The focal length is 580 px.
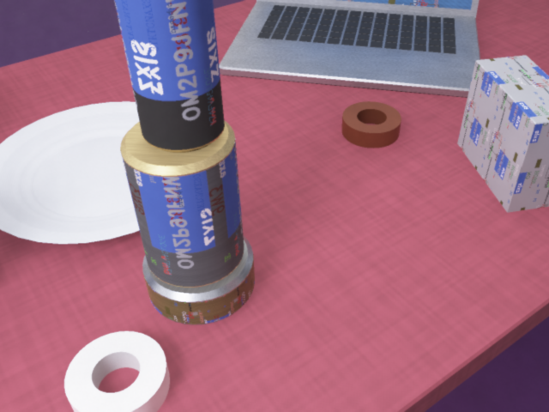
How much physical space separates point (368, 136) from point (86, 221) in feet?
0.950

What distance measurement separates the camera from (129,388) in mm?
384

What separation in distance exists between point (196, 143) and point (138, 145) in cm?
4.1

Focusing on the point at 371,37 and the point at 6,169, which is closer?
the point at 6,169

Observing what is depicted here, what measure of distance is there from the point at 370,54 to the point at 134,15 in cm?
49.3

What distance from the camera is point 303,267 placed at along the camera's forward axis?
487 millimetres

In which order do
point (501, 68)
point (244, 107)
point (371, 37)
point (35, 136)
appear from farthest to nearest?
point (371, 37), point (244, 107), point (35, 136), point (501, 68)

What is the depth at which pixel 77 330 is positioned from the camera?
0.444 m

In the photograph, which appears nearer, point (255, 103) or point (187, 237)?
point (187, 237)

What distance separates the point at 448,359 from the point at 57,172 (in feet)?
1.336

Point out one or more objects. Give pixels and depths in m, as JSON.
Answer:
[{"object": "laptop", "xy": [360, 44], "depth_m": 0.769}, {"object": "plate", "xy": [62, 178], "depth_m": 0.579}, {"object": "box", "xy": [521, 132], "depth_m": 0.489}, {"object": "can", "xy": [186, 208], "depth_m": 0.373}]

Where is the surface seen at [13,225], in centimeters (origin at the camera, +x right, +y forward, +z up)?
(-22.5, 51.1, -1.7)

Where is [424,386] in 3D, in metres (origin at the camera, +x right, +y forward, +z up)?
(0.103, 0.400, -0.125)

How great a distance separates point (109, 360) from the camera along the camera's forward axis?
40.8 cm

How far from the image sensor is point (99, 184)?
1.869ft

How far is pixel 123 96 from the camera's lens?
70.3 cm

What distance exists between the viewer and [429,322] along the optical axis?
0.441 metres

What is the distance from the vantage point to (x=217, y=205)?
0.383 m
